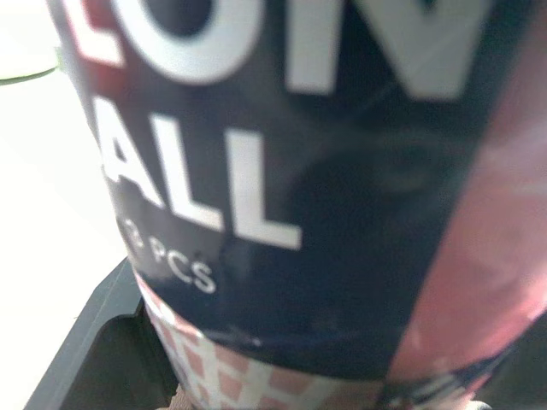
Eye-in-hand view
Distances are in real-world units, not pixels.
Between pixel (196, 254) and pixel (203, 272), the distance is 0.4 centimeters.
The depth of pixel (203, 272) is 7.0 centimeters.
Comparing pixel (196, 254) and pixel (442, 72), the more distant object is pixel (196, 254).
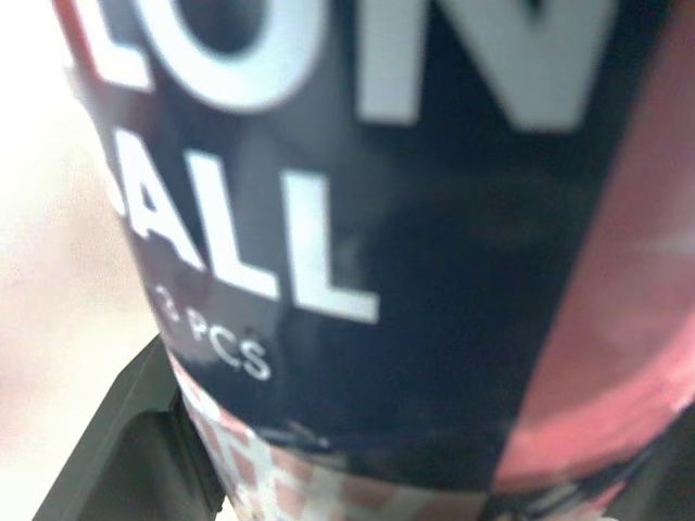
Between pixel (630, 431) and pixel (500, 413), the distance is 2.4 centimeters.
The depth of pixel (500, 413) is 6.3 centimeters.
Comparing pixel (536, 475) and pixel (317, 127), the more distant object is pixel (536, 475).
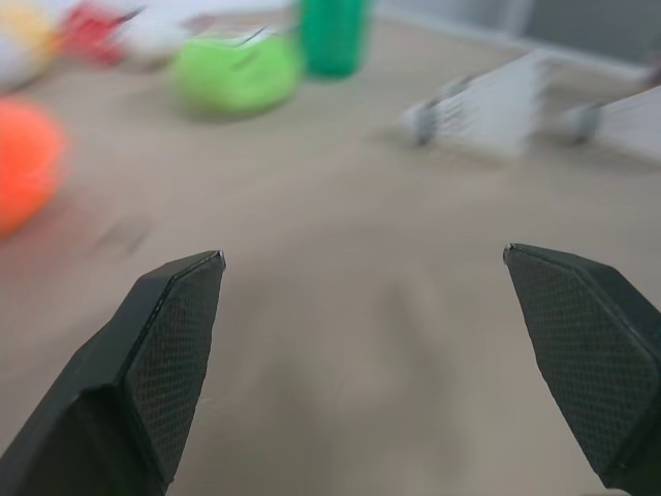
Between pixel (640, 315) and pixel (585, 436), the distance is 2.4 centimeters.
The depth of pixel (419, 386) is 14.2 centimeters.
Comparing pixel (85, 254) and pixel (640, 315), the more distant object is pixel (85, 254).
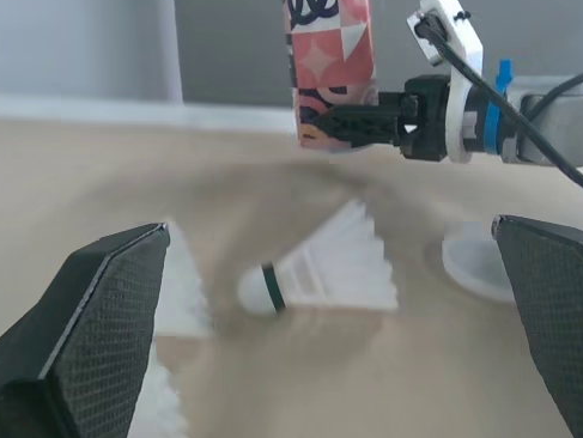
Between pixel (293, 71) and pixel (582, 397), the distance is 34.7 centimeters.
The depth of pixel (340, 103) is 37.3 centimeters.
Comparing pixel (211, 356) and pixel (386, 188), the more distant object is pixel (386, 188).
